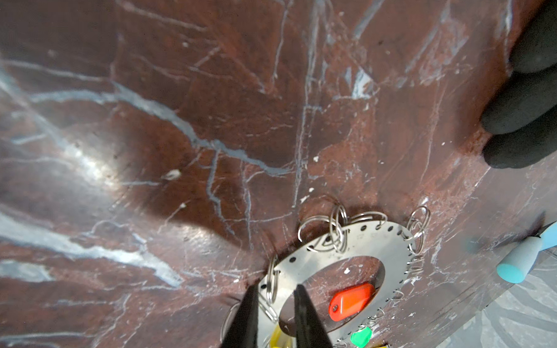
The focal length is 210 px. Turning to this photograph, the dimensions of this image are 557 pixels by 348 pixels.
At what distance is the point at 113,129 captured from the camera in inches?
2.37

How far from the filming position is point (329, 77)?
7.9 cm

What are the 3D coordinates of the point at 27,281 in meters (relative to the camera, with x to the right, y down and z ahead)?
(-0.087, 0.035, 0.070)

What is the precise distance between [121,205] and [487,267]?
47.6 cm

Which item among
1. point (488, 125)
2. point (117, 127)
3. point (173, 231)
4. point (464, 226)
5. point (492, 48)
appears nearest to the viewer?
point (117, 127)

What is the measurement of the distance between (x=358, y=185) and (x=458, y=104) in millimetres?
67

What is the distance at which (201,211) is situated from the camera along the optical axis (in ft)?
0.276

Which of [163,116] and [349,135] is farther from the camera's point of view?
[349,135]

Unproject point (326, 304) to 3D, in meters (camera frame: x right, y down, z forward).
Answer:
(0.040, 0.100, 0.170)

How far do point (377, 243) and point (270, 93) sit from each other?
0.379ft

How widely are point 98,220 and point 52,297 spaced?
0.038 m

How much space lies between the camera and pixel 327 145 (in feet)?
0.307

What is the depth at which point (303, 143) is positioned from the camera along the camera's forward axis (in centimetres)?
8.8

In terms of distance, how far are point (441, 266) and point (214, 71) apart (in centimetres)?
29.7

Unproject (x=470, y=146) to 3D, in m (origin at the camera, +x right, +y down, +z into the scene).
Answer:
(0.127, -0.017, 0.140)

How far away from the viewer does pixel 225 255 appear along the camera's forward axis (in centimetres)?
10.1

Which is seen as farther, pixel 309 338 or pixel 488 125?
pixel 488 125

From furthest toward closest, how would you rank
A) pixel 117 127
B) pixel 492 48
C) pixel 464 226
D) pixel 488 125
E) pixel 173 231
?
pixel 464 226, pixel 488 125, pixel 492 48, pixel 173 231, pixel 117 127

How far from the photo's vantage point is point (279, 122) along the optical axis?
0.261ft

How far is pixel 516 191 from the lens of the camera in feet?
0.705

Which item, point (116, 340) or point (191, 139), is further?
point (116, 340)

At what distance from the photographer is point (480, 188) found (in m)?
0.178

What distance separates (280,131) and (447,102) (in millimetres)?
94
